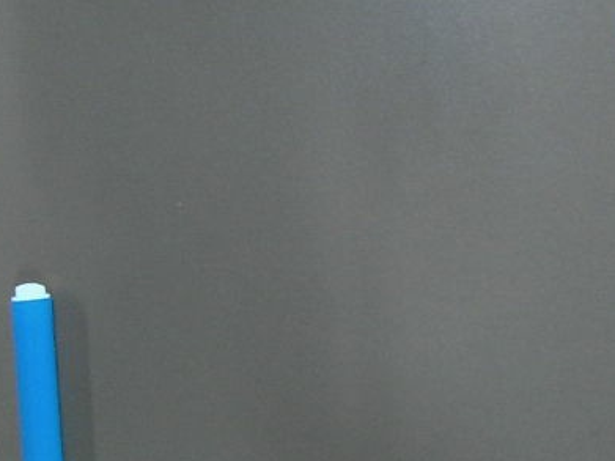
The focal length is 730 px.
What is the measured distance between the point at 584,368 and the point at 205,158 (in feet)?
0.58

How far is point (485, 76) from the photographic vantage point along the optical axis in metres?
0.29

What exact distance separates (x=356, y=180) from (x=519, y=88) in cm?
7.7

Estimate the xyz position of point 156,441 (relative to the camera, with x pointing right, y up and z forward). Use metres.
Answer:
(-0.062, -0.086, 0.306)

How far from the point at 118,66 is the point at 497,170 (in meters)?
0.17

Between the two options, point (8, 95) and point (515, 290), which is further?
point (8, 95)

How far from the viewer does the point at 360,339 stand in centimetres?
29.8

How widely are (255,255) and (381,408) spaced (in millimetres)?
80

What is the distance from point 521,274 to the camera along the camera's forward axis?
0.29m

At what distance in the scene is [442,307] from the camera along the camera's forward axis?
295mm

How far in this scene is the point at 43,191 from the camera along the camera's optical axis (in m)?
0.31

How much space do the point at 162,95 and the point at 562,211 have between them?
17.2cm

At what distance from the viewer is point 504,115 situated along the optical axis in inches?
11.50

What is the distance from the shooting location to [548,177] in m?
0.29

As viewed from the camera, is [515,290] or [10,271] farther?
[10,271]

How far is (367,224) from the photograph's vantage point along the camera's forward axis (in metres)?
0.30

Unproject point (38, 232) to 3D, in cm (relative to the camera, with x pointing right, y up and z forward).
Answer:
(-11.4, 0.0, 31.2)

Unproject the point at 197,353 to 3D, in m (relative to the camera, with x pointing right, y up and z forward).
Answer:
(-0.045, -0.050, 0.304)

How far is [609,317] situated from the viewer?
28.8cm

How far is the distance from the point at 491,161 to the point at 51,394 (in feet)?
0.66
